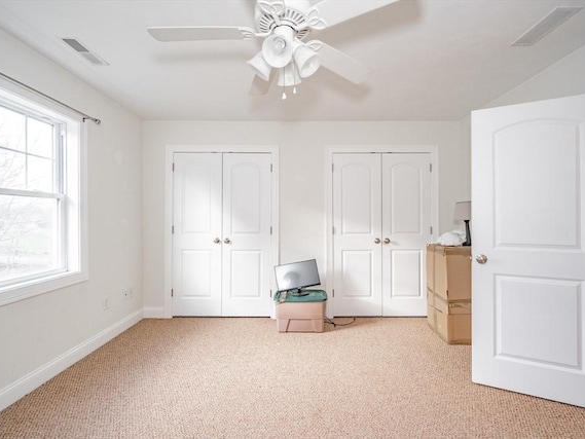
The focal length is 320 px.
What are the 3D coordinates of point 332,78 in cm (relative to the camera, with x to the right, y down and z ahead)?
(34, -118, 268)

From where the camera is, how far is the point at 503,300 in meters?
2.21

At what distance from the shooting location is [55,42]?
6.89 feet

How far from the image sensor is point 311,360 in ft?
8.66

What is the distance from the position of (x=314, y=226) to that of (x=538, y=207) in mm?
2178

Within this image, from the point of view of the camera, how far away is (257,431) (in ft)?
5.73

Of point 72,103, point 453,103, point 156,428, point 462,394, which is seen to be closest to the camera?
point 156,428

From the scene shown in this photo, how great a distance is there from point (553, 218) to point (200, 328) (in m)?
3.20

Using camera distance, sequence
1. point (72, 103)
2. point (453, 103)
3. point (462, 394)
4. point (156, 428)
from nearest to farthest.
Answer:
point (156, 428), point (462, 394), point (72, 103), point (453, 103)

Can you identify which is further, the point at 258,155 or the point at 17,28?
the point at 258,155

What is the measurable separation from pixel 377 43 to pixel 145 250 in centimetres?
324

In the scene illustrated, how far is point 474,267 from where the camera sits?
91.4 inches

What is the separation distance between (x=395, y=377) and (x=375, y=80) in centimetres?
238

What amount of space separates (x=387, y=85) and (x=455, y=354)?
7.91 ft

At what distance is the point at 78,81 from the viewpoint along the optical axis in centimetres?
264

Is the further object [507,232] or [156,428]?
[507,232]

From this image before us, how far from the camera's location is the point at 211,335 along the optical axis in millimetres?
3195

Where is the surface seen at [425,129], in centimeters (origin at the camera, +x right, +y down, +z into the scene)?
(158, -108, 384)

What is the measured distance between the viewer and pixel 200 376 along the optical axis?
2347 millimetres

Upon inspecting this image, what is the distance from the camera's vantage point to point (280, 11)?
1374 mm

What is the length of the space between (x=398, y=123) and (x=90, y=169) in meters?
3.32

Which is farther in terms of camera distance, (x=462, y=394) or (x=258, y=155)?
(x=258, y=155)

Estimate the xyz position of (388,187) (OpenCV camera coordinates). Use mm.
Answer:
(1138, -380, 3821)
